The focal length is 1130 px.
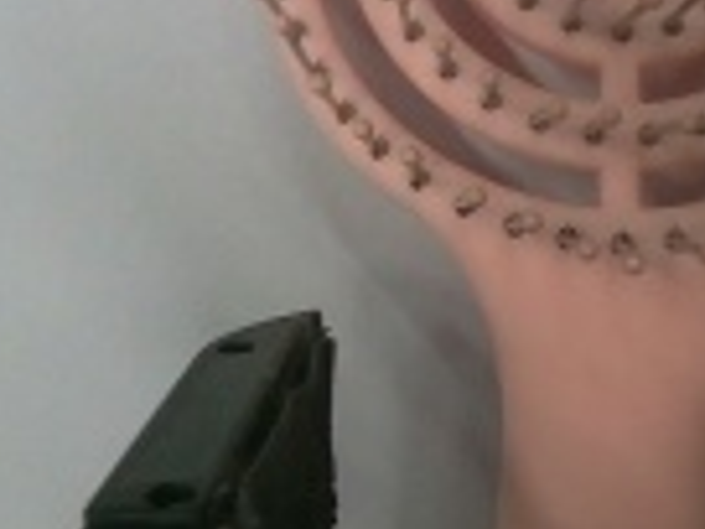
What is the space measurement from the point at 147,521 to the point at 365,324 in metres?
0.057

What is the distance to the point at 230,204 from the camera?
0.123 meters

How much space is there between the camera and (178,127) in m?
0.123

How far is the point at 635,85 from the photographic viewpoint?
102 mm

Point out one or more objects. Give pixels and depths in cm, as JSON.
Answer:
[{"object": "pink hairbrush", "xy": [629, 111], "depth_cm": 10.1}]

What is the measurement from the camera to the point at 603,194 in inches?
3.94

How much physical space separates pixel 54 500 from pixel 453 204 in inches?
2.23

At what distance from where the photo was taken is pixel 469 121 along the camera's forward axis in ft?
0.341

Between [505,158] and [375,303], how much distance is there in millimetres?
25

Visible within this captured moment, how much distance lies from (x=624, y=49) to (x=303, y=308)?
0.043 meters

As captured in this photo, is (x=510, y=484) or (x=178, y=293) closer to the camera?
(x=510, y=484)

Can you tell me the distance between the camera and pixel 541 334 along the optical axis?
3.94 inches

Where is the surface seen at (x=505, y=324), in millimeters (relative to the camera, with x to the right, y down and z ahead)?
(14, 5, 101)

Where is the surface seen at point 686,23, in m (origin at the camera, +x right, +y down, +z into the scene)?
(0.031, -0.022, 0.102)

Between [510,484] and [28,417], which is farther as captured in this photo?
[28,417]

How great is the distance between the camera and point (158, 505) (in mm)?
69

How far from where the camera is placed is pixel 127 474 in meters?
0.072
